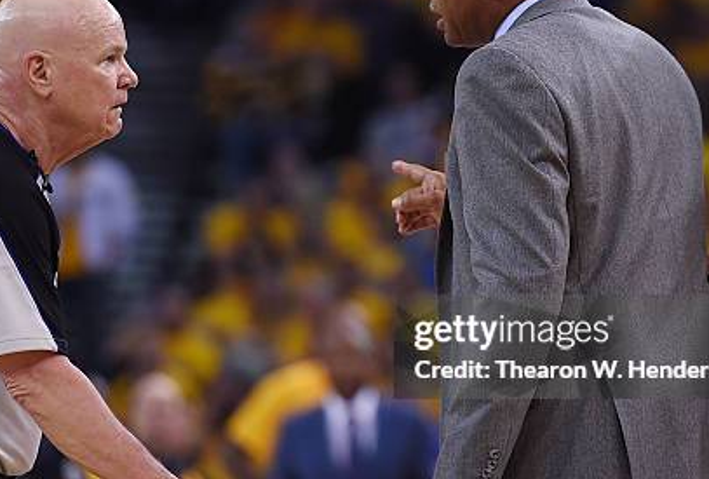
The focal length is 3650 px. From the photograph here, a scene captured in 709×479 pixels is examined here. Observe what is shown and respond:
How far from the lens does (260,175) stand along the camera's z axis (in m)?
27.8

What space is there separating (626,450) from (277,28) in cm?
2194

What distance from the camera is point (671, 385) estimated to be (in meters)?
7.73

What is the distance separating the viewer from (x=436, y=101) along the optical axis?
27056 millimetres

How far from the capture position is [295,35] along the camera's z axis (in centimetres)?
2902

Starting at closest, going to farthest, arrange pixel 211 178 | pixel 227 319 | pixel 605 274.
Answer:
pixel 605 274 < pixel 227 319 < pixel 211 178

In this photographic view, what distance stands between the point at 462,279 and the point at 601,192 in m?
0.35

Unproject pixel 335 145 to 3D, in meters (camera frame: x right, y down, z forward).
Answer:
(-0.15, -0.73, 28.44)

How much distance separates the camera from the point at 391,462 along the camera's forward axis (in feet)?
57.2

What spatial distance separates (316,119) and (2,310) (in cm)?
2077

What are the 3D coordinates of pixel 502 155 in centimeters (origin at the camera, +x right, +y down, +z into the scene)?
(30, -17, 740)

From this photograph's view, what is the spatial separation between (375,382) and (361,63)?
10836 mm

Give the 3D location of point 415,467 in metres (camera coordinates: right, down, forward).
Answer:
(0.29, 1.09, 17.49)

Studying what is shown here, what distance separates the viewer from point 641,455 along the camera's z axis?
24.8 feet

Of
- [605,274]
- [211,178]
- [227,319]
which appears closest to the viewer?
[605,274]

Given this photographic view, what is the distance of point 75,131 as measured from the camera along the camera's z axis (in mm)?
8334

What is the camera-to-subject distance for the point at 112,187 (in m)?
24.0

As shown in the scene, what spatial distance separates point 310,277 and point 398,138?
2650 mm

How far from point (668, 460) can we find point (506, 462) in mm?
418

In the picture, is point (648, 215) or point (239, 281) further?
point (239, 281)

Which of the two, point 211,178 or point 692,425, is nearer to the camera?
point 692,425

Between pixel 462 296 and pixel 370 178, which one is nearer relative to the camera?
pixel 462 296

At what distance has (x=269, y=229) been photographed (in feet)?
83.7
